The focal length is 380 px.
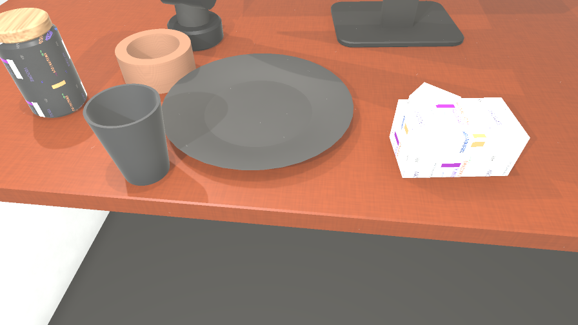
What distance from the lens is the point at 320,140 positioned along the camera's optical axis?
1.519 ft

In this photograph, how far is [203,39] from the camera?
24.83 inches

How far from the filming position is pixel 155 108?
1.245 ft

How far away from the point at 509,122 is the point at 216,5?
1.955 ft

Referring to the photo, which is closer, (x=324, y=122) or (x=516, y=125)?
(x=516, y=125)

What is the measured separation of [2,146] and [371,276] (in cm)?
91.5

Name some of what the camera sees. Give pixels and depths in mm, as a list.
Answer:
- plate [257, 111]: 521 mm
- jar [40, 62]: 461 mm
- monitor [394, 24]: 680 mm
- cup [135, 138]: 376 mm

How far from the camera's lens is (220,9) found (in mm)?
760

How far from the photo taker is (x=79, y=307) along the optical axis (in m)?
1.024

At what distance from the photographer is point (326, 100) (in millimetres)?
528

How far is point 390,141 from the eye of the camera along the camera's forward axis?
1.588 feet

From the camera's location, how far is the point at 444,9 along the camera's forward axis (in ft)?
2.409

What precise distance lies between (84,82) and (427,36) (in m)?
0.564

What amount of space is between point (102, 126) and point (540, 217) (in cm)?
45.0

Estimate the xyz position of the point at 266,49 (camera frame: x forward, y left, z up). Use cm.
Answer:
(64.9, 3.8, 19.2)

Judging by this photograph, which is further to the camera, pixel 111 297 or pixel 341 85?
pixel 111 297

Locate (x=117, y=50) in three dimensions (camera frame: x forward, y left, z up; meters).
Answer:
(0.552, 0.248, 0.162)

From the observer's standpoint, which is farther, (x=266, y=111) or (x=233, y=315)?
(x=233, y=315)
